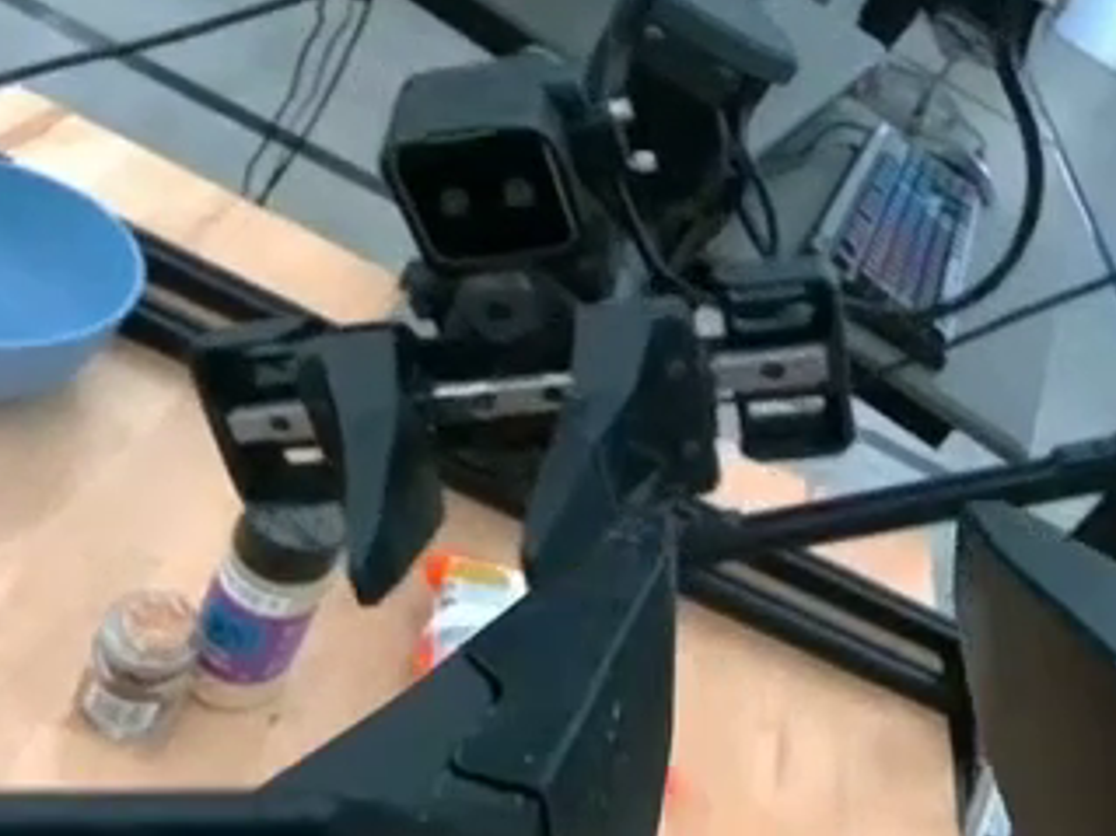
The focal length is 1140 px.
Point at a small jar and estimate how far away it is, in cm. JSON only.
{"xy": [260, 599], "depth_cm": 46.7}
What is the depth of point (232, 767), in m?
0.49
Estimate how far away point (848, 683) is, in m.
0.73
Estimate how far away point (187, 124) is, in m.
2.38
